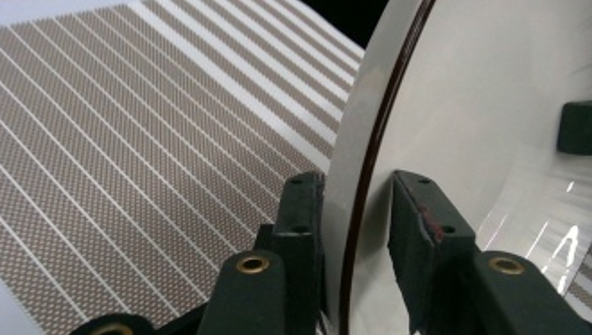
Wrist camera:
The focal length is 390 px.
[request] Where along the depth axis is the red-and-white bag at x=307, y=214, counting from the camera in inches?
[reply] not visible
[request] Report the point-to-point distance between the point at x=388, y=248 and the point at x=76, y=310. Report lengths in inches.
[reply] 5.0 inches
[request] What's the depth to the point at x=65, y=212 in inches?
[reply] 7.0 inches
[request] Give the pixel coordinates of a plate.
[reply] x=492, y=79
